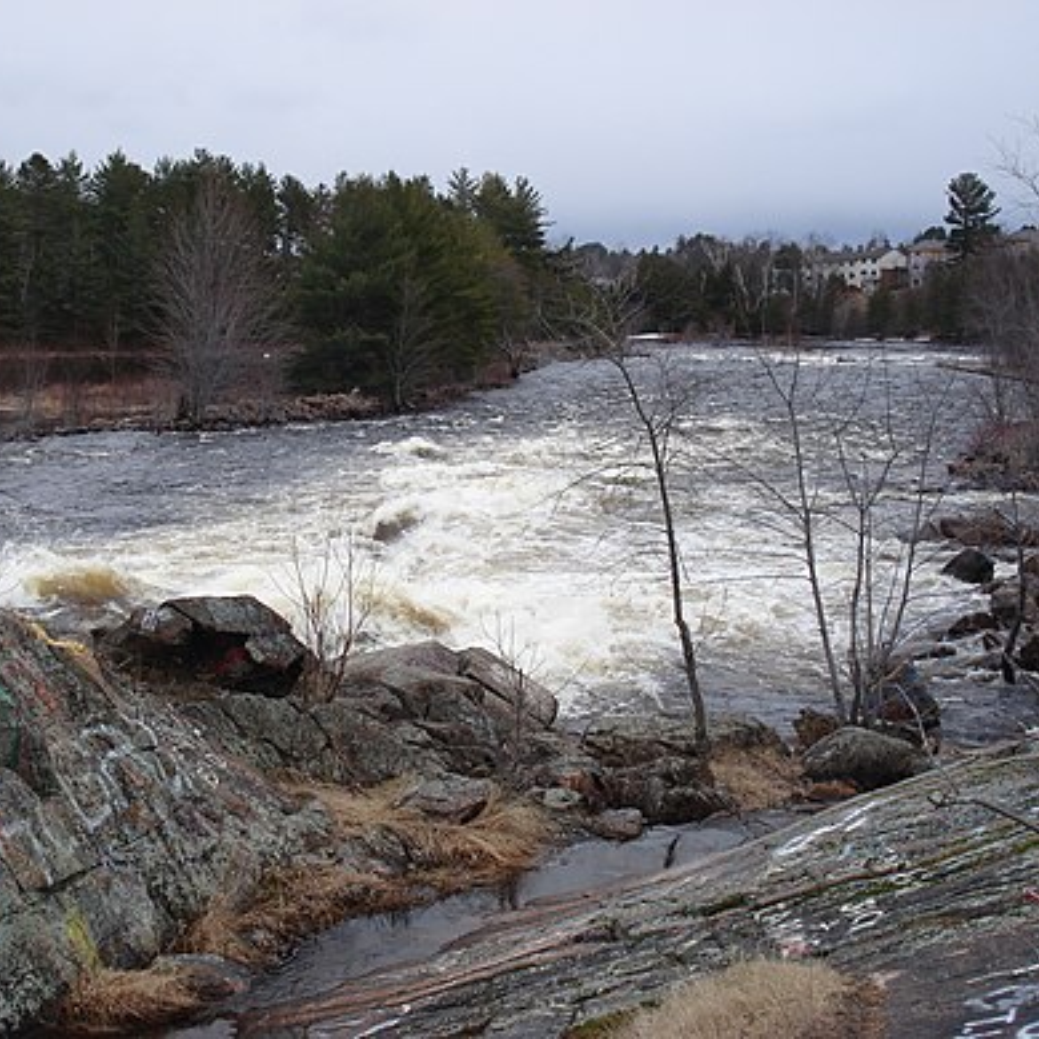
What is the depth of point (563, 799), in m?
8.69
